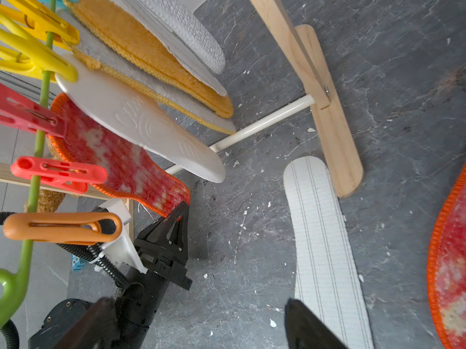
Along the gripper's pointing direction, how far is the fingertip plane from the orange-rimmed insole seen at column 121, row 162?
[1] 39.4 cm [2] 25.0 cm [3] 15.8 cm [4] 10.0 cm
3
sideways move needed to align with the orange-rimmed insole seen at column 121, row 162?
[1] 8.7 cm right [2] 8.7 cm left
2
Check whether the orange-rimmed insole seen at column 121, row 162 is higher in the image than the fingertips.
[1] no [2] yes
2
